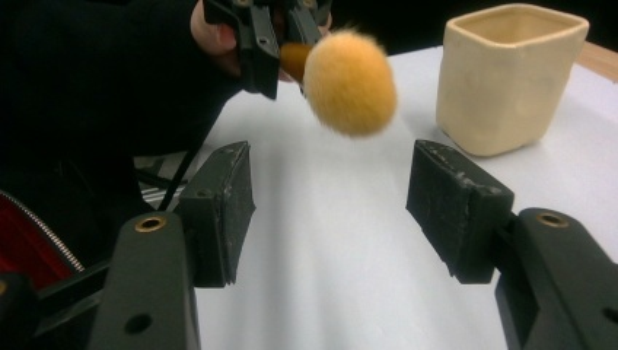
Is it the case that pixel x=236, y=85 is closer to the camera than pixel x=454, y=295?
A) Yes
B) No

B)

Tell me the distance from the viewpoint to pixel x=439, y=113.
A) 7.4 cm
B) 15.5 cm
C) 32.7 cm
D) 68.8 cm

C)

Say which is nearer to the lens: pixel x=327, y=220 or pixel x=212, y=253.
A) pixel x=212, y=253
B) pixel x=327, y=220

A)

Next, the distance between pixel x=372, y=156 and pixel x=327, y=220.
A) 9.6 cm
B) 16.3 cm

A)

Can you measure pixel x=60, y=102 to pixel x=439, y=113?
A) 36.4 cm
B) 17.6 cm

A)

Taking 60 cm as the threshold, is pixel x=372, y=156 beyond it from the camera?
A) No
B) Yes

A)

